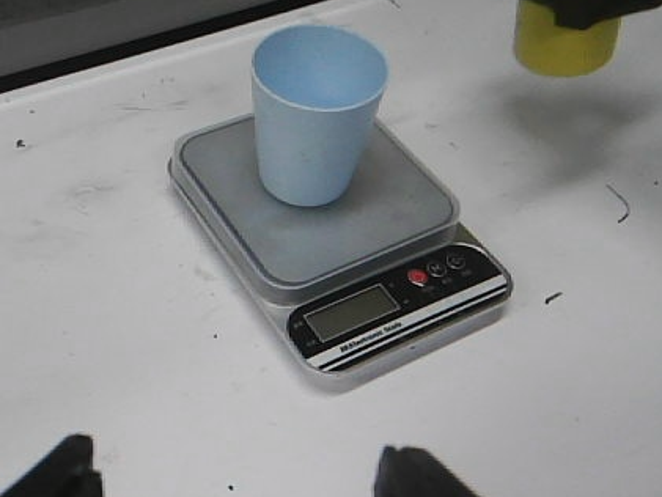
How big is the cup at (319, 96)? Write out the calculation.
Real size ≈ 10.0 cm
Opposite edges: (319, 25), (319, 205)
Size in pixels = 205 - 25 = 180 px
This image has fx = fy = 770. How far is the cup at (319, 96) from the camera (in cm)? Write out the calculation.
Distance from the camera = focal length × real size / size in pixels = 770 × 10.0 / 180 = 42.8 cm
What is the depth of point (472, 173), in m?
0.553
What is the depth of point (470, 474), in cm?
40.7
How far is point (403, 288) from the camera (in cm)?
45.5
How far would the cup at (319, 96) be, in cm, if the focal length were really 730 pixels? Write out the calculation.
Distance from the camera = focal length × real size / size in pixels = 730 × 10.0 / 180 = 40.6 cm
